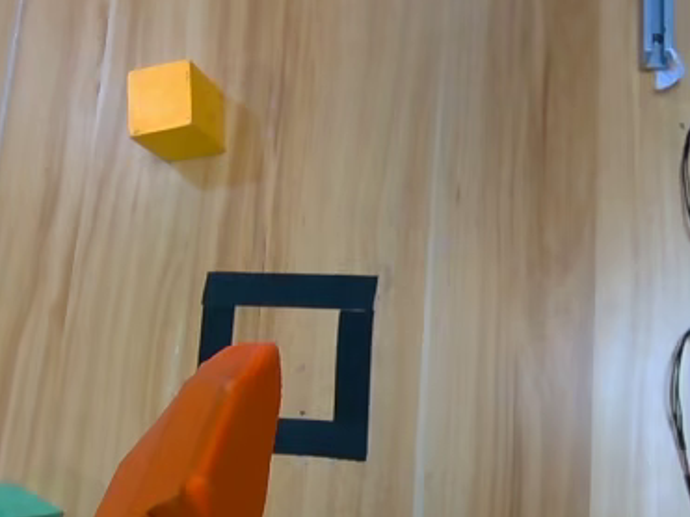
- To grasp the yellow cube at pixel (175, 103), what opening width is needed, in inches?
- Approx. 2.1in.
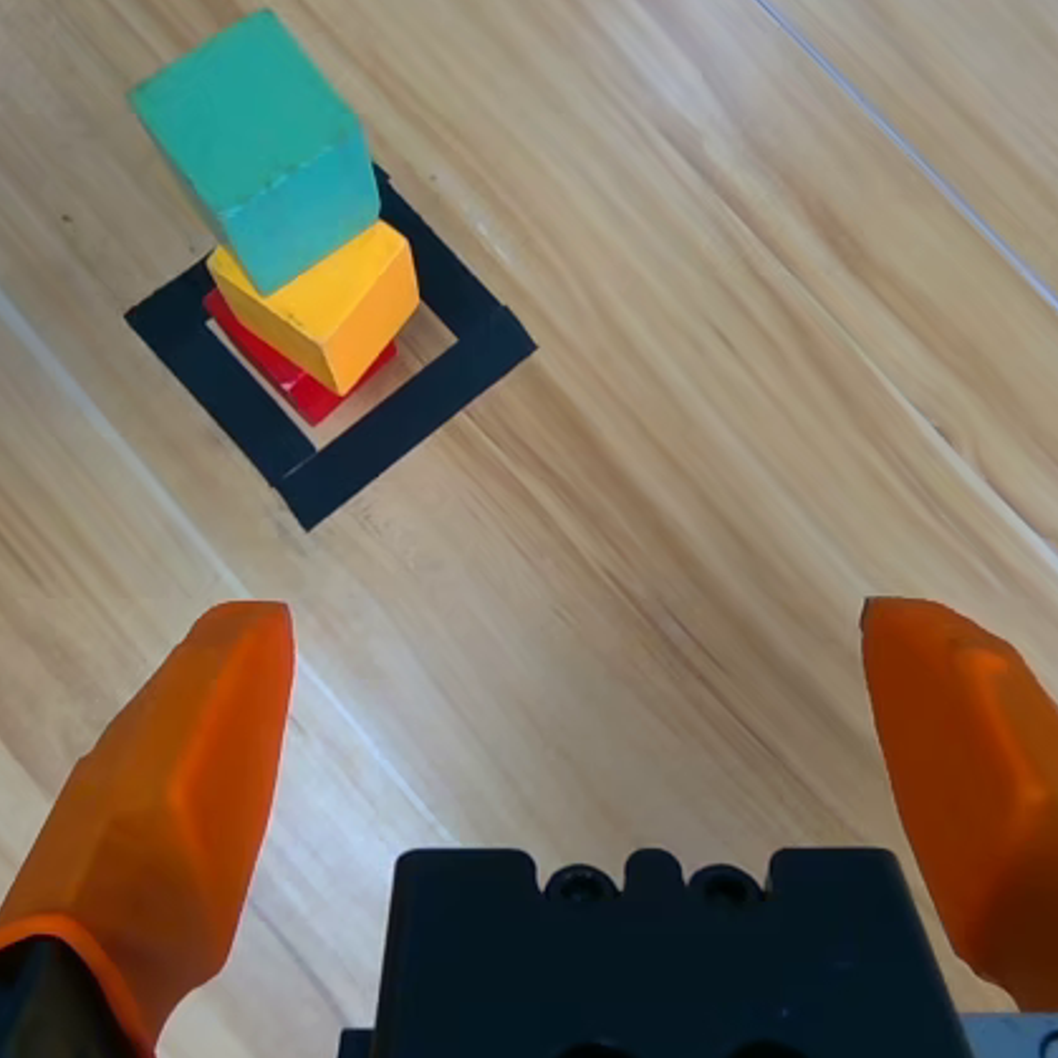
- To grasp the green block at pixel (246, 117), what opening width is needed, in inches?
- Approx. 1.6in.
